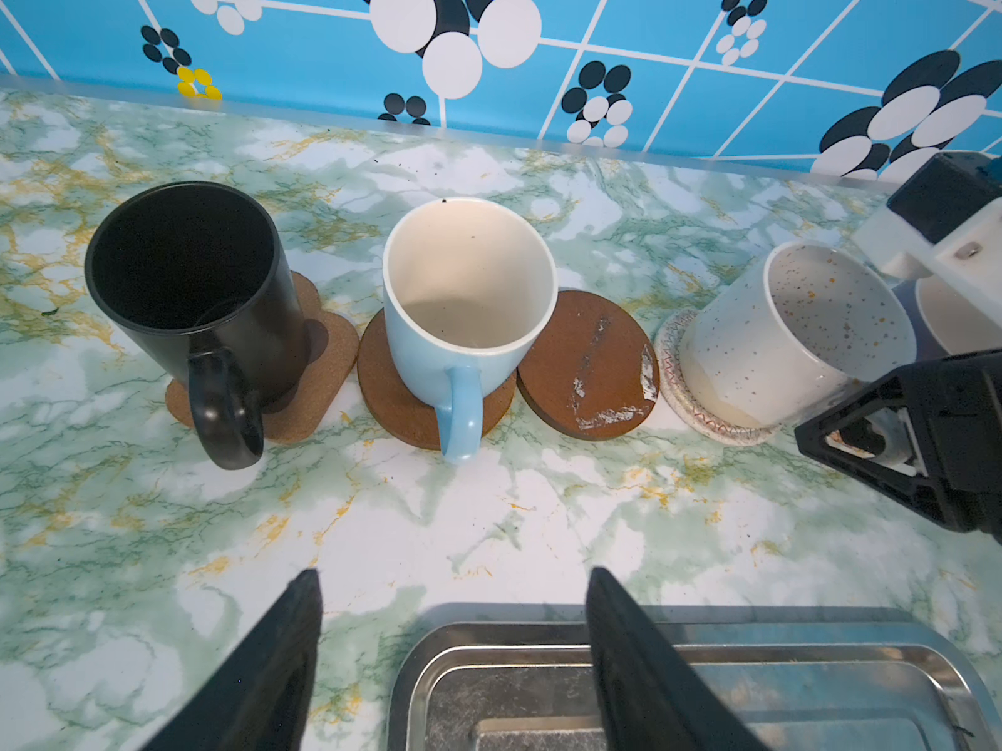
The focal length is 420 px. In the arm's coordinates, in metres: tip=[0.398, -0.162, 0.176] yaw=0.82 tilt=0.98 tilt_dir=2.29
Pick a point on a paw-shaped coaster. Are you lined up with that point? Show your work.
Paw-shaped coaster: at (324, 363)
Spot straight below the gripper: (403, 595)
Offset right in the picture ≈ -0.061 m
Offset up in the picture ≈ 0.128 m
Picture right, in the arm's axes = (cos(yaw), sin(yaw)) = (cos(0.82), sin(0.82)) = (0.682, 0.731)
Picture up, in the arm's axes = (-sin(yaw), cos(yaw)) = (-0.731, 0.682)
Move = offset right × picture right + offset up × picture up = -0.061 × (0.682, 0.731) + 0.128 × (-0.731, 0.682) = (-0.135, 0.043) m
New position = tip + move = (0.398, -0.162) + (-0.135, 0.043) = (0.263, -0.119) m
Length of the move = √((-0.135)² + 0.043²) = 0.142 m
Lined up (within 0.02 m)? 0.142 ≥ 0.02, so no
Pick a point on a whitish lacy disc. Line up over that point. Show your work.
Whitish lacy disc: at (682, 389)
Spot straight below the gripper: (403, 595)
Offset right in the picture ≈ 0.197 m
Offset up in the picture ≈ 0.124 m
Picture right, in the arm's axes = (cos(yaw), sin(yaw)) = (cos(0.82), sin(0.82)) = (0.682, 0.731)
Picture up, in the arm's axes = (-sin(yaw), cos(yaw)) = (-0.731, 0.682)
Move = offset right × picture right + offset up × picture up = 0.197 × (0.682, 0.731) + 0.124 × (-0.731, 0.682) = (0.044, 0.229) m
New position = tip + move = (0.398, -0.162) + (0.044, 0.229) = (0.442, 0.067) m
Length of the move = √(0.044² + 0.229²) = 0.233 m
Lined up before moving (within 0.02 m)? 0.233 ≥ 0.02, so no
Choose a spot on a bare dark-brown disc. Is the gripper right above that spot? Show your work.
Bare dark-brown disc: at (587, 363)
Spot straight below the gripper: (403, 595)
Offset right in the picture ≈ 0.123 m
Offset up in the picture ≈ 0.137 m
Picture right, in the arm's axes = (cos(yaw), sin(yaw)) = (cos(0.82), sin(0.82)) = (0.682, 0.731)
Picture up, in the arm's axes = (-sin(yaw), cos(yaw)) = (-0.731, 0.682)
Move = offset right × picture right + offset up × picture up = 0.123 × (0.682, 0.731) + 0.137 × (-0.731, 0.682) = (-0.016, 0.183) m
New position = tip + move = (0.398, -0.162) + (-0.016, 0.183) = (0.382, 0.021) m
Length of the move = √((-0.016)² + 0.183²) = 0.184 m
Lined up (within 0.02 m)? 0.184 ≥ 0.02, so no
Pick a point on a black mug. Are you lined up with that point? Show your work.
Black mug: at (196, 293)
Spot straight below the gripper: (403, 595)
Offset right in the picture ≈ -0.134 m
Offset up in the picture ≈ 0.148 m
Picture right, in the arm's axes = (cos(yaw), sin(yaw)) = (cos(0.82), sin(0.82)) = (0.682, 0.731)
Picture up, in the arm's axes = (-sin(yaw), cos(yaw)) = (-0.731, 0.682)
Move = offset right × picture right + offset up × picture up = -0.134 × (0.682, 0.731) + 0.148 × (-0.731, 0.682) = (-0.200, 0.003) m
New position = tip + move = (0.398, -0.162) + (-0.200, 0.003) = (0.198, -0.159) m
Length of the move = √((-0.200)² + 0.003²) = 0.200 m
Lined up (within 0.02 m)? 0.200 ≥ 0.02, so no
